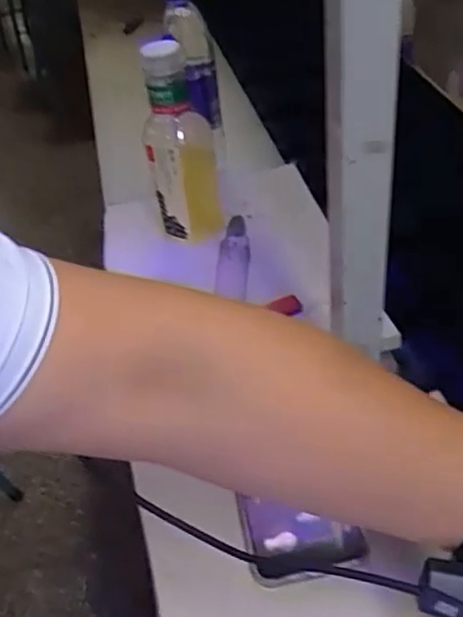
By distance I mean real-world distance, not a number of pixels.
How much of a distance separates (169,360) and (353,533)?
20.4 cm

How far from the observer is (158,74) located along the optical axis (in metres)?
0.624

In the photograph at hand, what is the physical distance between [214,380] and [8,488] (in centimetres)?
118.2

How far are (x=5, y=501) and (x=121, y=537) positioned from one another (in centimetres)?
27.7

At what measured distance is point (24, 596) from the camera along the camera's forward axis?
122.1 centimetres

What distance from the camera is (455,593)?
32.9cm

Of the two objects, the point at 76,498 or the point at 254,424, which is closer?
the point at 254,424

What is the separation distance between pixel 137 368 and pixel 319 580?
0.215 metres

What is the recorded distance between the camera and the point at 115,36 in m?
1.317

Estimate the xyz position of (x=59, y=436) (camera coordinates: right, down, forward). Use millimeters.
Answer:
(-81, 61, 317)

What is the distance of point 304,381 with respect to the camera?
13.10 inches

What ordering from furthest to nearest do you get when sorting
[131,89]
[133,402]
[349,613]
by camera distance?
[131,89] > [349,613] > [133,402]

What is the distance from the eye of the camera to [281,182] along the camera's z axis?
0.795m

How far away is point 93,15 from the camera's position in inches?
57.73

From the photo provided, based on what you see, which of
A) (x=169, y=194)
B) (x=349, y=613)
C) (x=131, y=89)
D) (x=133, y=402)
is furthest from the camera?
(x=131, y=89)

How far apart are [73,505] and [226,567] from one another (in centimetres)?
95.6

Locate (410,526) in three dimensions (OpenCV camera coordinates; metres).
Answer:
(0.096, 0.116, 0.350)

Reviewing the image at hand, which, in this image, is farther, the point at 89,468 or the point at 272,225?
the point at 89,468

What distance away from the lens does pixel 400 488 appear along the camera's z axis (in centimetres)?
32.8

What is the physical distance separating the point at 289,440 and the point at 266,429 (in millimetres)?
13

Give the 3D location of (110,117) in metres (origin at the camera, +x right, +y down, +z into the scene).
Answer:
(-0.228, -0.362, 1.270)

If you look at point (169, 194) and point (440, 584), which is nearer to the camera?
point (440, 584)

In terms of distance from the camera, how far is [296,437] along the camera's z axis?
1.070ft
